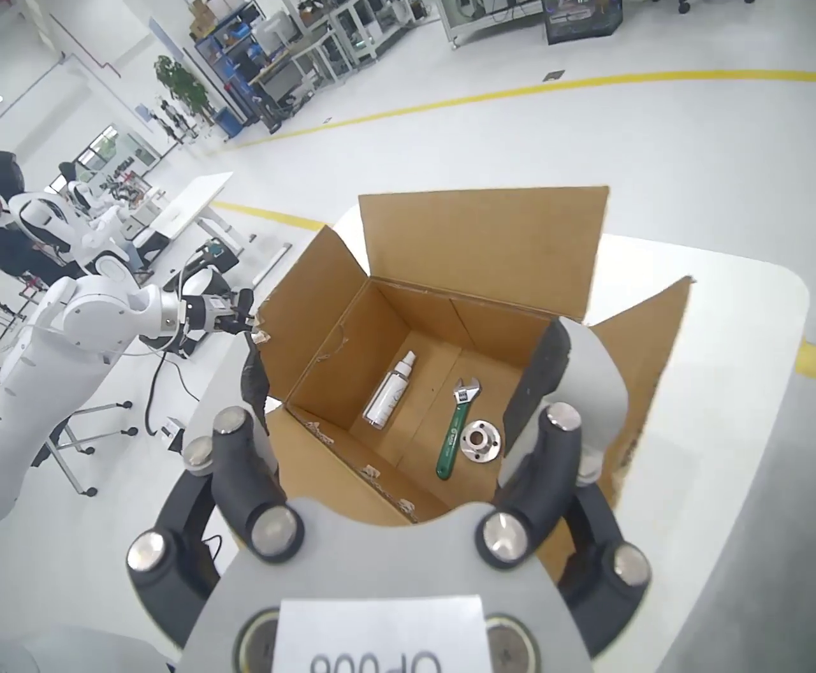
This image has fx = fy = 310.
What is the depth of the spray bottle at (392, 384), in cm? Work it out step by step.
Real span ≈ 13.9 cm
Edge pixels: (370, 424), (412, 351)
Span in the image = √((412 − 370)² + (424 − 351)²) = 84 px
Distance = focal length × real span / span in the image = 310 × 13.9 / 84 = 51.3 cm
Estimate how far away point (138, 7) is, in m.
3.867
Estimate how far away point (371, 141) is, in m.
2.678
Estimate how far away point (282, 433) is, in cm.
36.9
